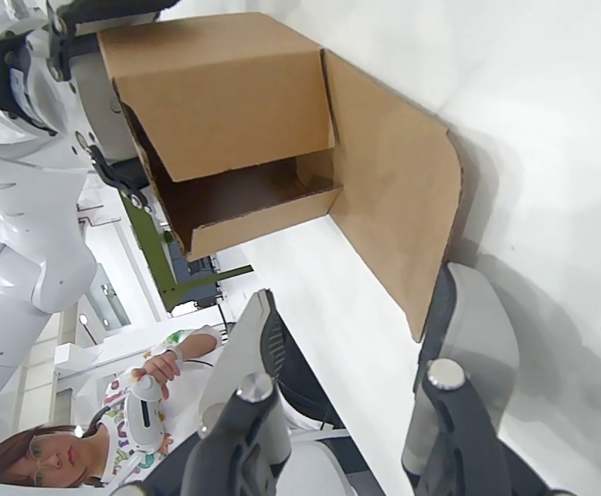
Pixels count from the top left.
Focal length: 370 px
Input: How far apart, point to point, are point (365, 408) and point (174, 114), in meters? Format: JSON
Output: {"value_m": 0.23}
Input: Which one is closer up, point (326, 368) or point (406, 133)? Format: JSON
Output: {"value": "point (406, 133)"}
Input: Can you tell how far point (240, 134) is from the camera, in meters? Format: JSON
Output: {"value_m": 0.15}
Input: From this vantage point, how far off is point (346, 191), in meters? Format: JSON
Output: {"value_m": 0.17}
Input: Judging by depth only, is point (174, 114) nearer to the viewer than point (365, 408)? Format: JSON
Output: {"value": true}
Input: Determine the distance from point (326, 368) to point (406, 133). (in meters) Format: JSON
Output: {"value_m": 0.28}
Input: Estimate the distance between the camera and point (406, 103). (in meters) Format: JSON
Output: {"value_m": 0.11}
